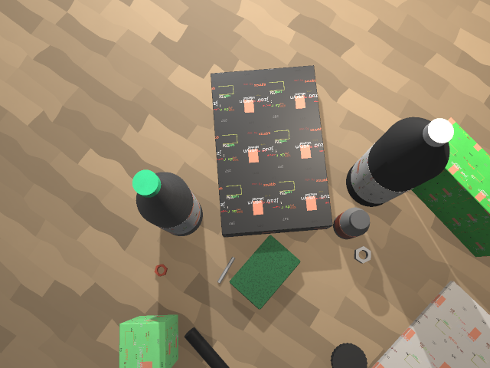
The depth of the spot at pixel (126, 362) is 65.7cm.
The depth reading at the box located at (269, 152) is 78.9cm.
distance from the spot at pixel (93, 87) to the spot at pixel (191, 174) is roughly 25.4cm
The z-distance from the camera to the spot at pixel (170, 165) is 84.5cm.
